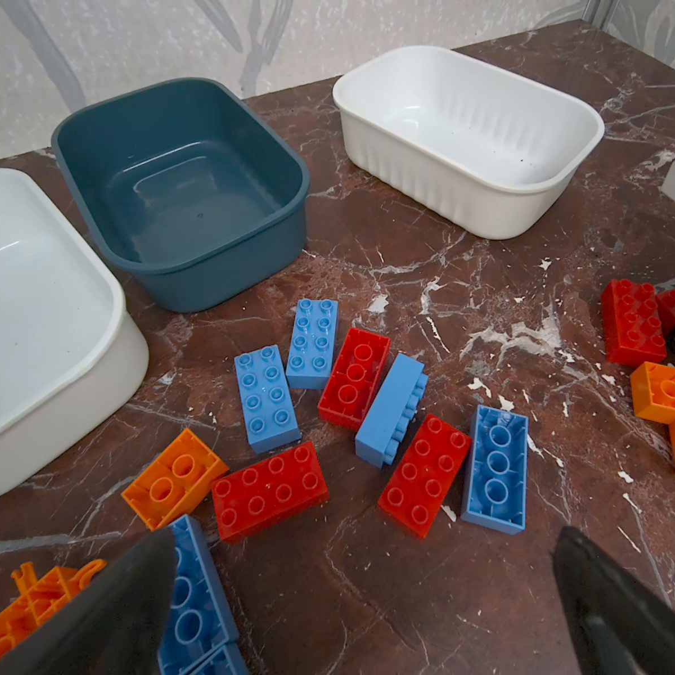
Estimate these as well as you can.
[request] Were the small orange plastic brick at (172, 486) moved across to the gripper's other side, would it appear right of the gripper in the image? Answer in JSON.
[reply] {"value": "yes"}
[request] Which direction in the picture, right or left, would the blue brick at (259, 367) travel if it were pushed directly toward the gripper? Answer in JSON.
[reply] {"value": "right"}
[request] Which edge of the image, left or right, is the gripper closer to than the small orange plastic brick at (172, 486) is? Answer in JSON.
[reply] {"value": "right"}
